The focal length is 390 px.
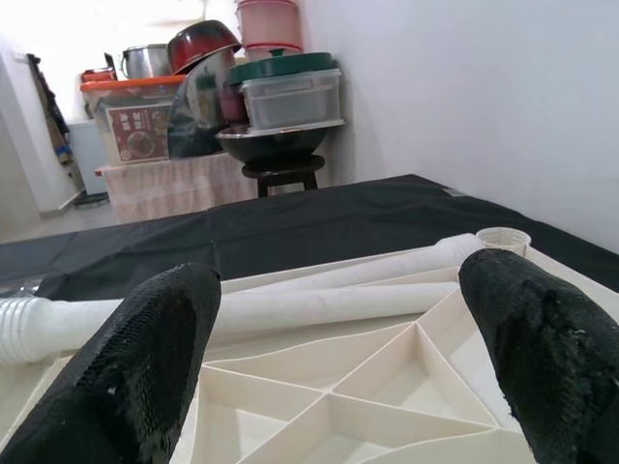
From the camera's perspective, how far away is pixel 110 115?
1.334 m

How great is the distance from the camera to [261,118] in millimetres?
1112

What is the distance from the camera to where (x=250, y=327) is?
1.126ft

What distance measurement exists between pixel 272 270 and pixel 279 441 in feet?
0.975

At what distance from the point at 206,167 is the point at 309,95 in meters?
0.522

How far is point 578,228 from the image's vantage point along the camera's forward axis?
504mm

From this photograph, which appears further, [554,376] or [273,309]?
[273,309]

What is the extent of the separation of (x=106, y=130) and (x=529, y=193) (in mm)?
1320

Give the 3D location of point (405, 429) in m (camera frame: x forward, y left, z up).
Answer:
(0.225, -0.055, -0.117)

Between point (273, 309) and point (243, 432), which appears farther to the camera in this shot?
point (273, 309)

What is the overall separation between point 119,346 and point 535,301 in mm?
73

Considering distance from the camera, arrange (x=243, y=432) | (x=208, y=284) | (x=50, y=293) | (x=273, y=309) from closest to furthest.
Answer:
(x=208, y=284) → (x=243, y=432) → (x=273, y=309) → (x=50, y=293)

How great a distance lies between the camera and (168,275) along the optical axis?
0.273 feet

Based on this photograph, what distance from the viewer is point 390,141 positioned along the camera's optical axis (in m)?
0.927

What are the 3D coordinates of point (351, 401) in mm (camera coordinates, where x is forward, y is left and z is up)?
(235, -25, -105)

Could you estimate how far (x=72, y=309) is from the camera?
0.323 metres

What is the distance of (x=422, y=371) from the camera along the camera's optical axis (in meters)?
0.287

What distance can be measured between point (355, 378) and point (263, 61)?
3.299 ft

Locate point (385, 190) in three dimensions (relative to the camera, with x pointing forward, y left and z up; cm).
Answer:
(78.9, -15.3, 7.4)

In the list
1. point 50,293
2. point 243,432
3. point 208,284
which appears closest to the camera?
point 208,284

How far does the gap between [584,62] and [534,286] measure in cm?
52.3

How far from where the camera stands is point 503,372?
0.269 feet

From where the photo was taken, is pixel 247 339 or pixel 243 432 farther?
pixel 247 339
